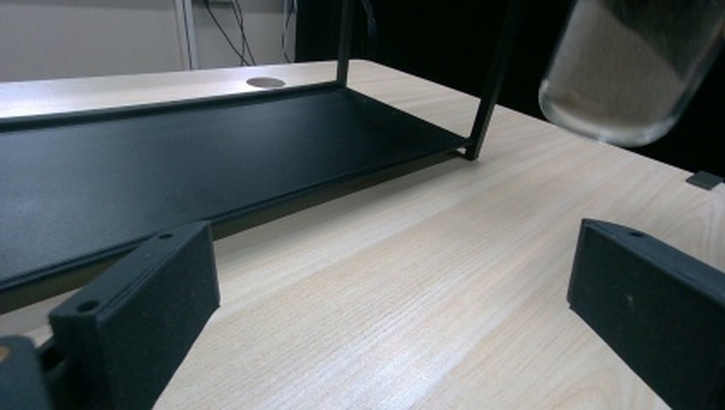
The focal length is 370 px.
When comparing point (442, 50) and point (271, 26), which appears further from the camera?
point (271, 26)

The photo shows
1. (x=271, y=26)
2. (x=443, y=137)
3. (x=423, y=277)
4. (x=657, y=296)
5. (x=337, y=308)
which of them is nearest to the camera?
(x=657, y=296)

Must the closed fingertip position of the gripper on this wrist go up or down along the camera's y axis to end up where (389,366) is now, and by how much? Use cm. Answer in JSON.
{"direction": "down", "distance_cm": 5.8}

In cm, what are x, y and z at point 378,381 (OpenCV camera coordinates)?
(0.6, 6.9, 14.6)

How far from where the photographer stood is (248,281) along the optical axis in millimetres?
183

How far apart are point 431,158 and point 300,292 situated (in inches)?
7.90

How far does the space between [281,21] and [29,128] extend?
1.568 meters

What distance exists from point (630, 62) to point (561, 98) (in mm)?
28

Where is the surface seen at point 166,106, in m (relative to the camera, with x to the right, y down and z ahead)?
(-0.175, -0.088, 0.330)

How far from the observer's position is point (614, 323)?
8.2cm

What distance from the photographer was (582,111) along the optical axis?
0.532 ft

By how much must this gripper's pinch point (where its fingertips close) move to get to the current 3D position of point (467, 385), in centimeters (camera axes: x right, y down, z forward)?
(3.3, 6.5, 3.6)

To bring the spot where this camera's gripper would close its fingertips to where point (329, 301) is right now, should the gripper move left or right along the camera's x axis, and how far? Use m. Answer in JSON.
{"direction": "left", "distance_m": 0.025}

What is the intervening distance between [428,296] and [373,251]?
0.136 ft

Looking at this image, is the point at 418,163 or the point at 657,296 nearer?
the point at 657,296

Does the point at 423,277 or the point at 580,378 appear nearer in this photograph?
the point at 580,378

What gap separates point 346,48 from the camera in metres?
0.423

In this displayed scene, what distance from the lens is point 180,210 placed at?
211mm

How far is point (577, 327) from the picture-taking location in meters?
0.183

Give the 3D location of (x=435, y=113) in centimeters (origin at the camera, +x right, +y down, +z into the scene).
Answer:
(8.8, -11.2, 45.0)

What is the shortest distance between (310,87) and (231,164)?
0.646ft

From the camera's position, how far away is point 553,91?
6.70 inches

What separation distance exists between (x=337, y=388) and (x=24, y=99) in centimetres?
39.9

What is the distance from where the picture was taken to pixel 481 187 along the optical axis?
301 mm

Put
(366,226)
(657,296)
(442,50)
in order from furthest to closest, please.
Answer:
(442,50)
(366,226)
(657,296)

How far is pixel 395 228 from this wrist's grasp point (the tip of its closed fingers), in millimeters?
124

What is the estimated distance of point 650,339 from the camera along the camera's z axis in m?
0.073
